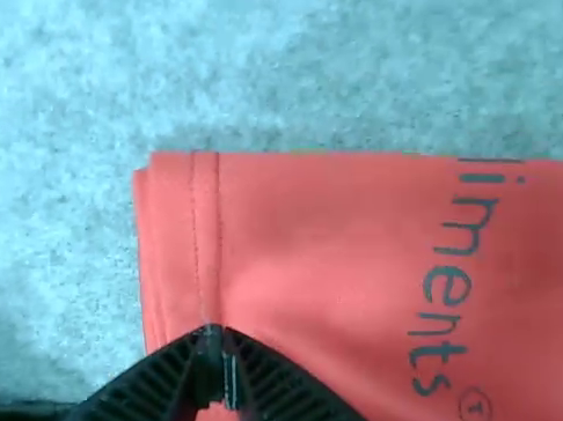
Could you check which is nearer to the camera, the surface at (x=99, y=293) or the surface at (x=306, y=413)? The surface at (x=306, y=413) is nearer the lens.
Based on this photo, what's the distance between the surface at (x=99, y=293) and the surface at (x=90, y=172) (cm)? About 3.7 cm, straight-line.
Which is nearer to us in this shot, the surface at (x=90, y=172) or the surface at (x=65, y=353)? I'd say the surface at (x=90, y=172).
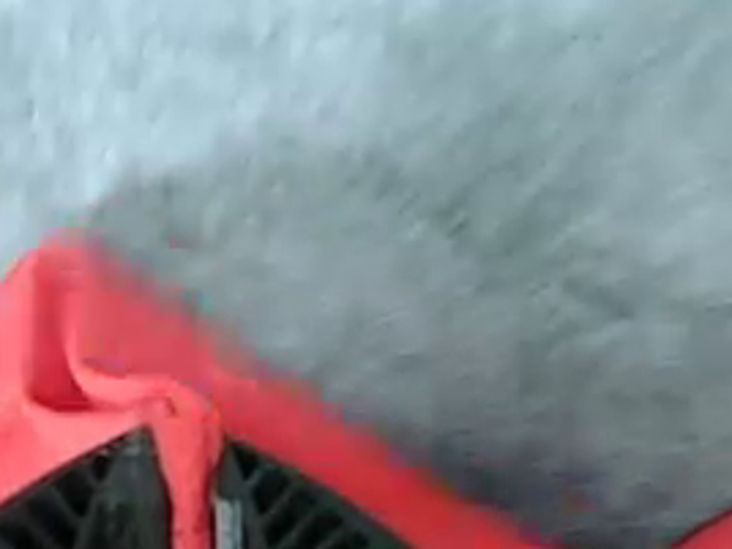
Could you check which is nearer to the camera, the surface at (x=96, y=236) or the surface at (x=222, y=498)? The surface at (x=222, y=498) is nearer the lens.
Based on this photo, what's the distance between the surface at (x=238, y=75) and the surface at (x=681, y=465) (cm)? About 9.3 cm, straight-line.
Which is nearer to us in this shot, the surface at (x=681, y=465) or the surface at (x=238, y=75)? I'd say the surface at (x=238, y=75).
